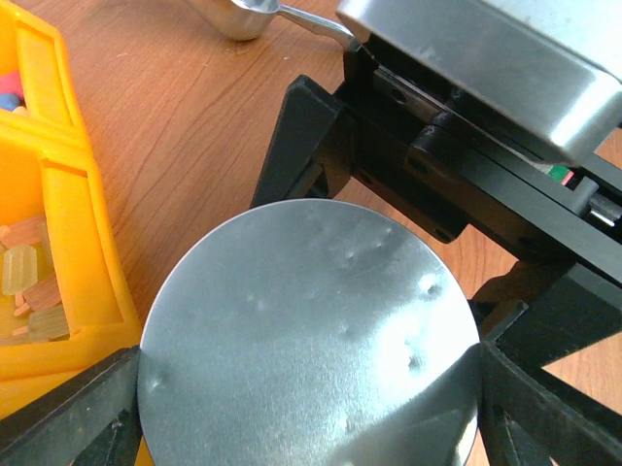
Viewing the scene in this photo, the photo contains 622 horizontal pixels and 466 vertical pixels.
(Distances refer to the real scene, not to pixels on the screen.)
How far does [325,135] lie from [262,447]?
0.084m

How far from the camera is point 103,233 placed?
0.181 m

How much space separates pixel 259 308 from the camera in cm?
9.7

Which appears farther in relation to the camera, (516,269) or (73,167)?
(73,167)

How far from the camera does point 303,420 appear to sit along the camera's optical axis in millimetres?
85

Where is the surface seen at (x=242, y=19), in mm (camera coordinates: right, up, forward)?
(-48, 161, 282)

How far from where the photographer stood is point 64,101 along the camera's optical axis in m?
0.220

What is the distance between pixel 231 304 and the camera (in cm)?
9.7

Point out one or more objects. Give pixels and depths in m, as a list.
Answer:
- round silver lid (311, 340): 0.093 m

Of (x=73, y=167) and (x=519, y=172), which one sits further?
(x=73, y=167)

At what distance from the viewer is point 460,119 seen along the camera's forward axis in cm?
10.4

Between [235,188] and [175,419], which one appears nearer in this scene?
[175,419]

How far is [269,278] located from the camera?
100mm

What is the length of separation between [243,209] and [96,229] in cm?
8.1

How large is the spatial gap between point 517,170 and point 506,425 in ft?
0.208

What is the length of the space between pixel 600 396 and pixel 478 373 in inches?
5.99

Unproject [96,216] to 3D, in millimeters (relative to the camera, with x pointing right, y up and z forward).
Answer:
(-103, 9, 185)

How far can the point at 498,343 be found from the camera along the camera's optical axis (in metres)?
0.102
